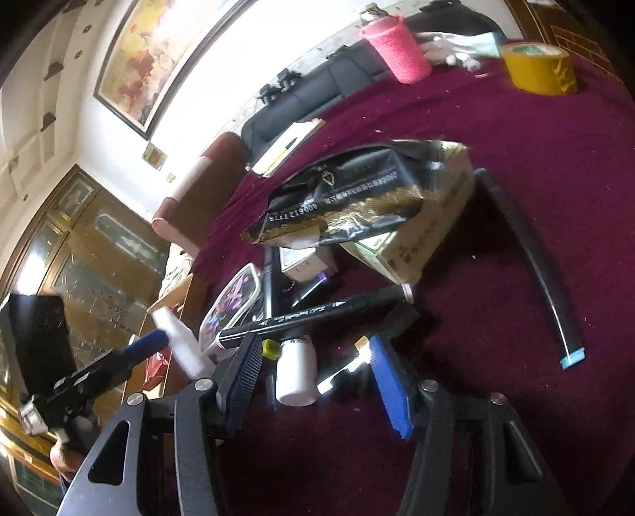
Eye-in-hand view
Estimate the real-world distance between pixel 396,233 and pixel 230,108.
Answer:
198.1 centimetres
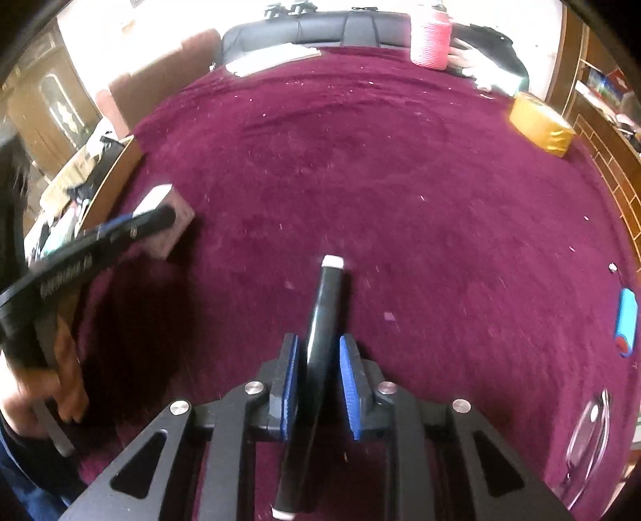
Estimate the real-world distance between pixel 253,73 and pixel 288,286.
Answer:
47.9 centimetres
